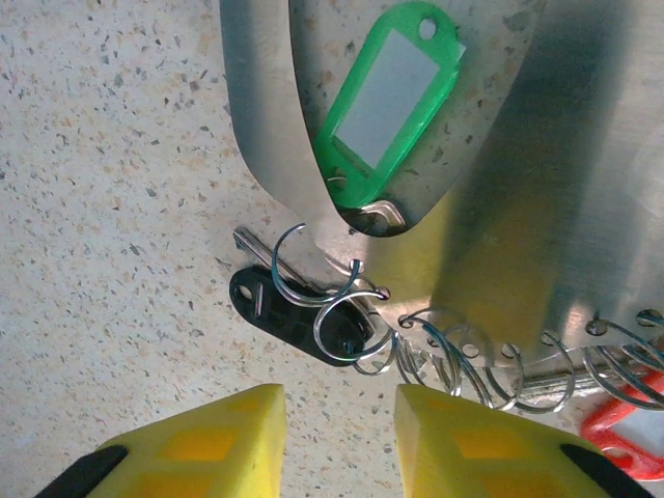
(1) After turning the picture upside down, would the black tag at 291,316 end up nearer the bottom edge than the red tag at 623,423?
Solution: yes
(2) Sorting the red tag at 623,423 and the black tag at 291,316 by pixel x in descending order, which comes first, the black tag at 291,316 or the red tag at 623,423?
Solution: the red tag
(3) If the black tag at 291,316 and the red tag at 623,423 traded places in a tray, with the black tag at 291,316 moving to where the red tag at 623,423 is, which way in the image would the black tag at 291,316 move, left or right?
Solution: right
